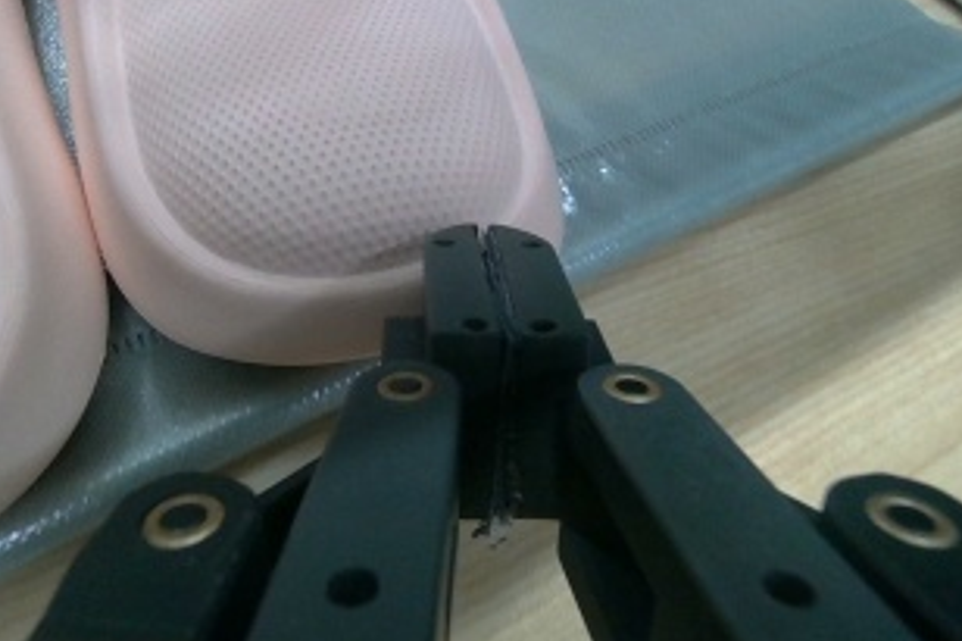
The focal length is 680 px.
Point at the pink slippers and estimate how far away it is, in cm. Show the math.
Pixel: (292, 120)
Edge pixels: (80, 144), (545, 135)
Size in pixels = sqrt((545 - 80)^2 + (144 - 135)^2) = 465 px
Actual size: about 8.3 cm
Depth = focal length * actual size / size in pixels = 680 * 8.3 / 465 = 12.1 cm
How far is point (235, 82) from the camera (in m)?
0.123
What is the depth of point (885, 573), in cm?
5.4
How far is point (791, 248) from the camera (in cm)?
16.3
